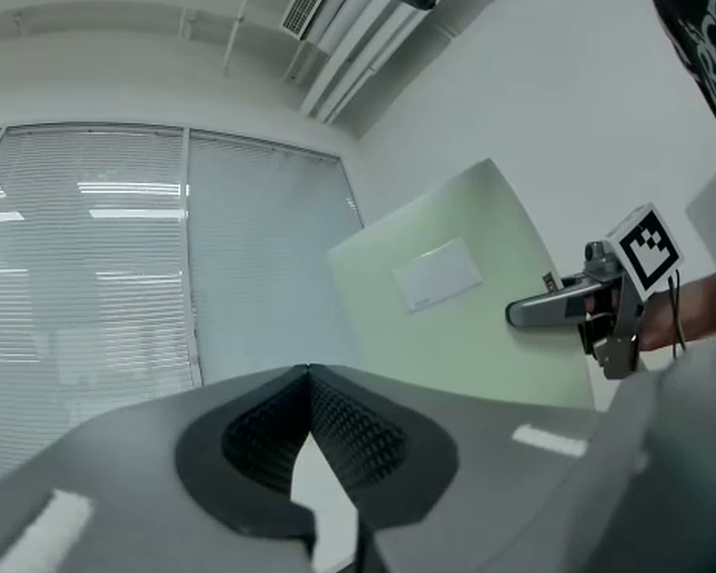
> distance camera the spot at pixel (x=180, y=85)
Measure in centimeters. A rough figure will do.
87 cm.
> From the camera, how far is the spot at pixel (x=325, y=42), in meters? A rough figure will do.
It's 1.05 m away.
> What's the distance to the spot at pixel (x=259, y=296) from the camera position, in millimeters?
Looks like 980 mm.
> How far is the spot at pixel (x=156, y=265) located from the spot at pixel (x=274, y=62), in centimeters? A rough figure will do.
About 219 cm.
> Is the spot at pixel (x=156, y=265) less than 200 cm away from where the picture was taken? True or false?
True.
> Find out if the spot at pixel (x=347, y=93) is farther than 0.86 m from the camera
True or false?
True.
